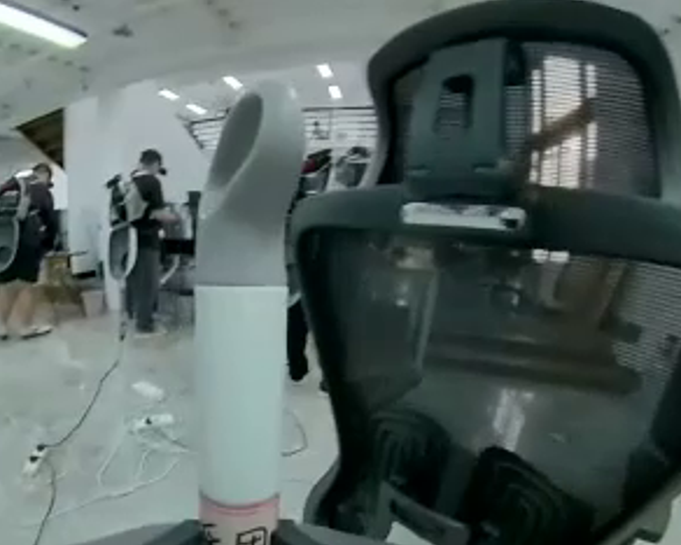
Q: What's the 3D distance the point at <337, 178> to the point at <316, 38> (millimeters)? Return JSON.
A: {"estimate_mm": 2036}
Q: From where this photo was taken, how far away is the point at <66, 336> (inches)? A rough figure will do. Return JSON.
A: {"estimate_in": 104}
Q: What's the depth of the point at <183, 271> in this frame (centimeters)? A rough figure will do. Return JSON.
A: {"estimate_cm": 339}
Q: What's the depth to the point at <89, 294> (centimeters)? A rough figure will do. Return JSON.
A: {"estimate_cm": 353}
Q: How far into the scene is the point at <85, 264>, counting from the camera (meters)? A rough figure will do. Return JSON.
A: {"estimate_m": 4.05}
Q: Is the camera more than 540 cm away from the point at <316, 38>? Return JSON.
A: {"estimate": false}
